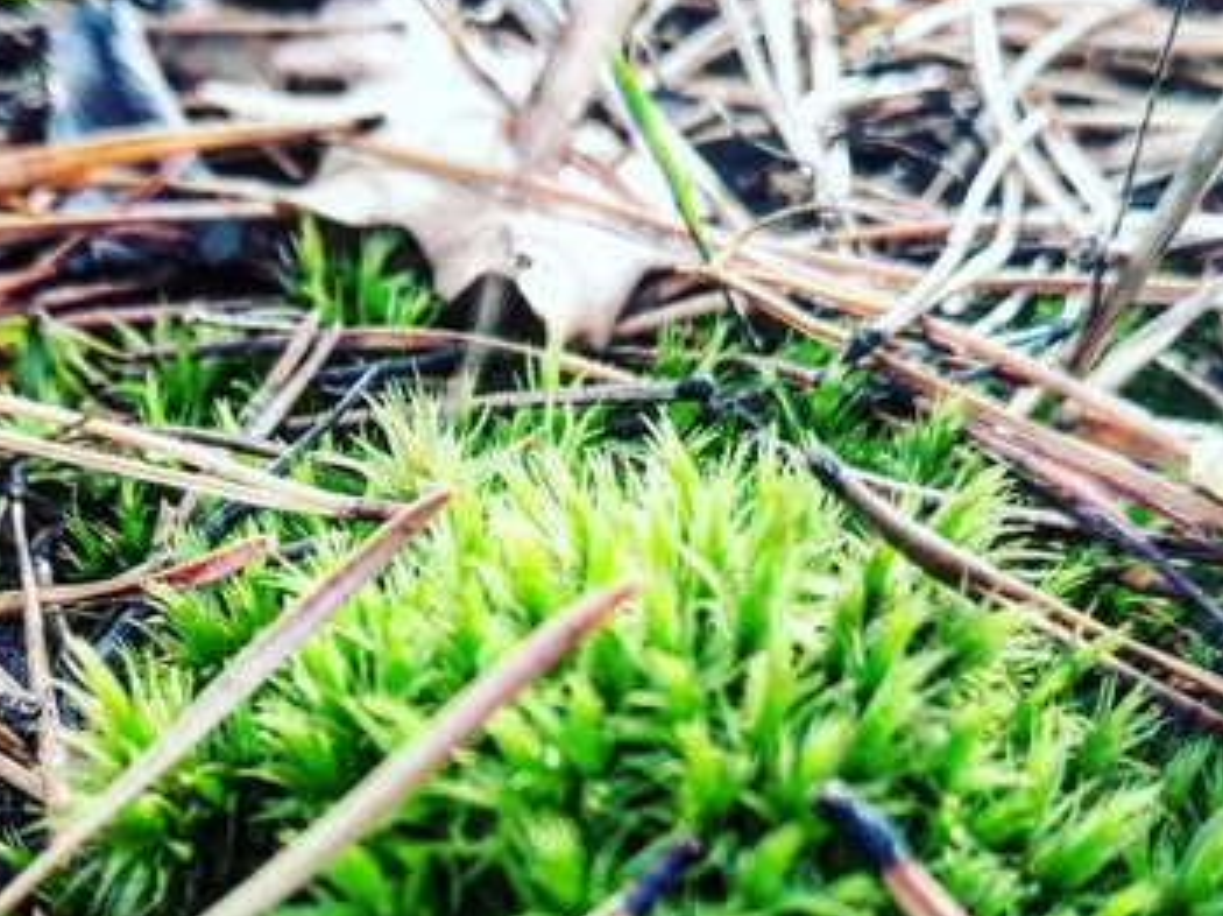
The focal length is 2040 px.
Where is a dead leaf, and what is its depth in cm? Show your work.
Location: (466, 166)
Endpoints: (288, 43), (641, 281)
Span in the image = sqrt((641 - 288)^2 + (281 - 43)^2) = 426 px
Physical span ≈ 4.6 cm
Depth = focal length * physical span / span in the image = 2040 * 4.6 / 426 = 22.0 cm
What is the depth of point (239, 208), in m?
0.221
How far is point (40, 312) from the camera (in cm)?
21.4
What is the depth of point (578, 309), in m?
0.206
